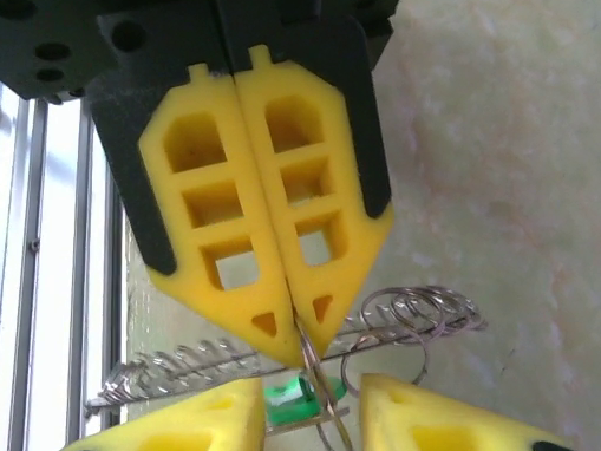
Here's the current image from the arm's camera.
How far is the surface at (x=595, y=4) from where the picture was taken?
36.1 cm
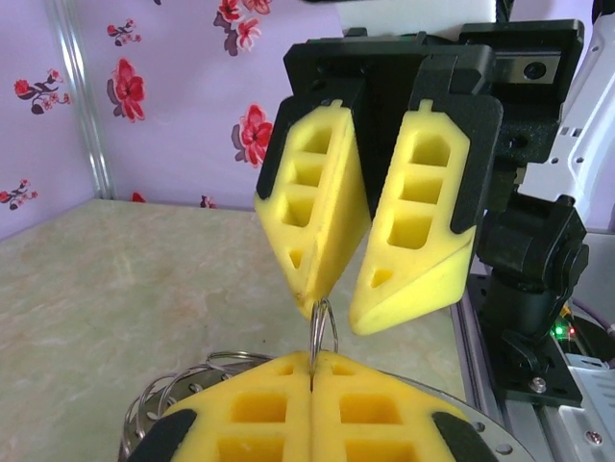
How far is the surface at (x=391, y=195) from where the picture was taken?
10.4 cm
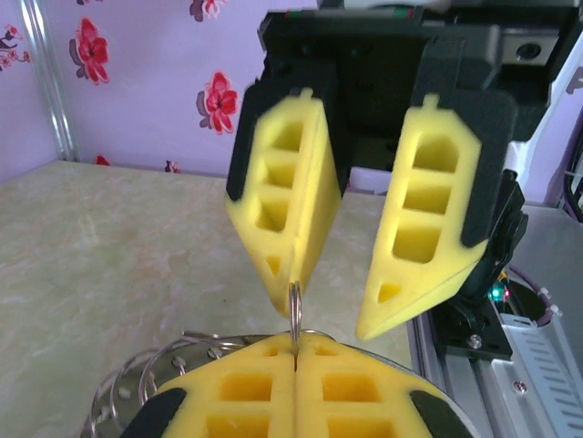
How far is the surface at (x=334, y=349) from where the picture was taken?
8.1 cm
